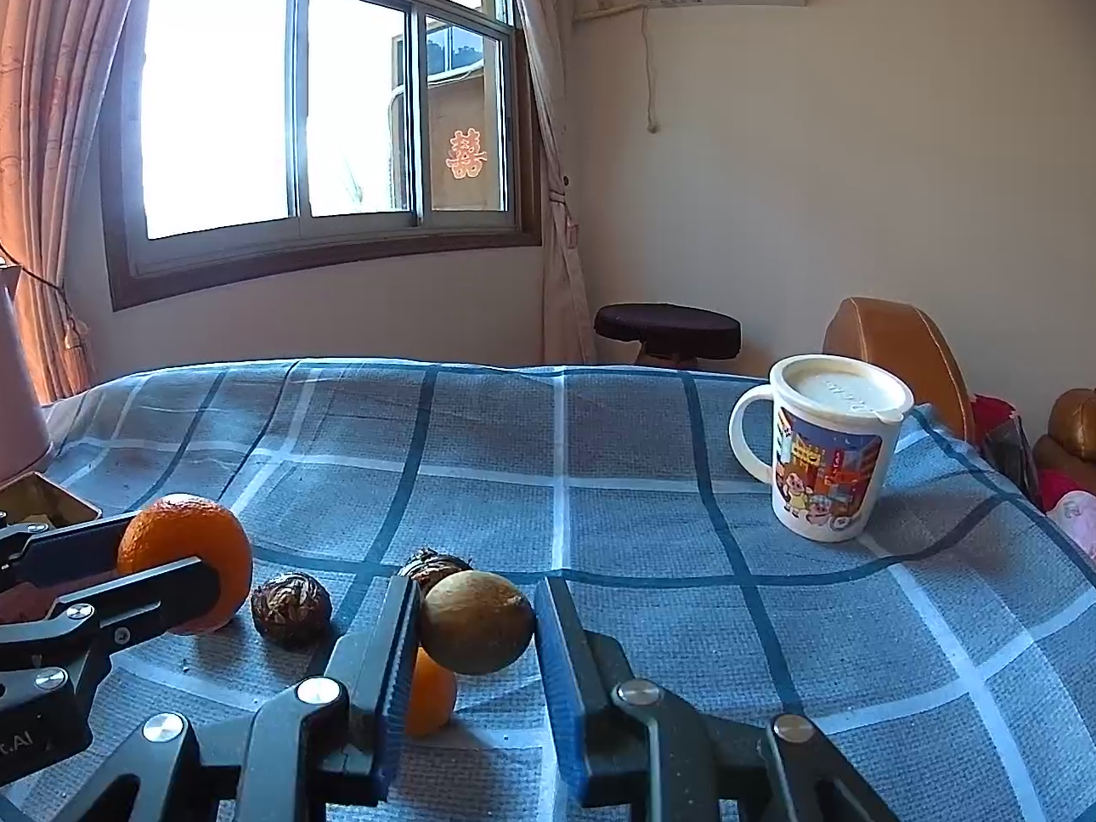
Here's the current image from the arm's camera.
Suppose a person claims the brown-green round fruit located at x=473, y=620 is closer to the lens than the dark dried fruit located at x=289, y=609. Is that person right or wrong?
A. wrong
B. right
-> B
Tracing a straight line with your finger from the small orange located at x=180, y=524 toward the brown-green round fruit located at x=473, y=620, do you move right or left?
A. left
B. right
-> B
When the dark dried fruit located at x=289, y=609 is dragged toward the photo's centre, which side of it trails, right or left?
A. right
B. left
-> B
If the stool located at x=676, y=337 and the brown-green round fruit located at x=473, y=620 swapped places, would the stool located at x=676, y=337 end up farther from the camera than it is now?
A. yes
B. no
-> B
Which edge of the image, right or left, should be trimmed inward to remove the cartoon mug located at x=837, y=410 while keeping the brown-green round fruit located at x=473, y=620?
A. right
B. left
-> A
Scanning the image from right to left, is the stool located at x=676, y=337 passed before the dark dried fruit located at x=289, y=609?
A. yes
B. no
-> A
